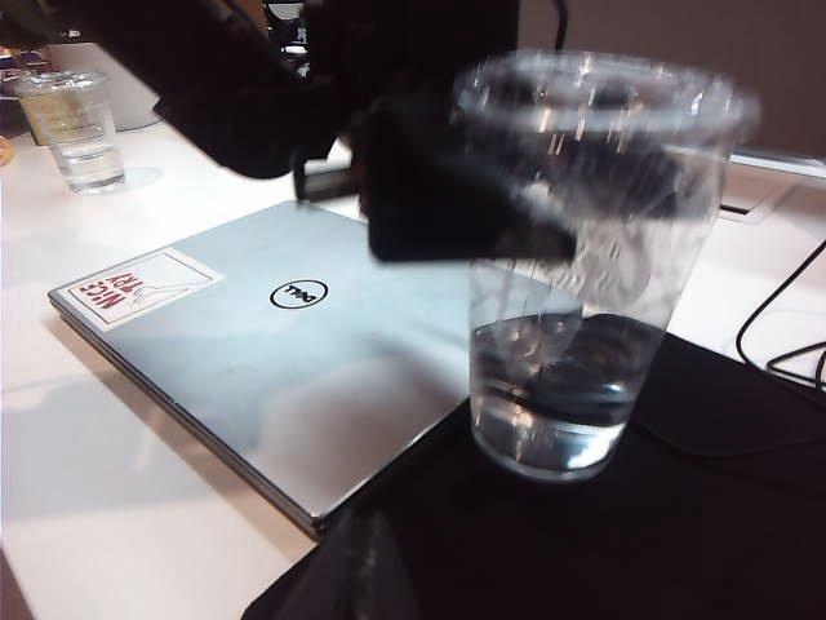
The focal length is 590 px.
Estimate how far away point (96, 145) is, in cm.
66.4
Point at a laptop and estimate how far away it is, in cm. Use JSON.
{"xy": [305, 355], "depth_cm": 34.6}
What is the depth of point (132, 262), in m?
0.470
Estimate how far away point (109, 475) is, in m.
0.302
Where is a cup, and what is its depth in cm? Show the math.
Pixel: (65, 103)
Edge pixels: (58, 73), (84, 192)
Size in the image = sqrt((84 - 58)^2 + (192 - 73)^2) = 122 px
Physical size: about 13.0 cm
Distance = focal length * physical size / size in the image = 590 * 13.0 / 122 = 62.9 cm
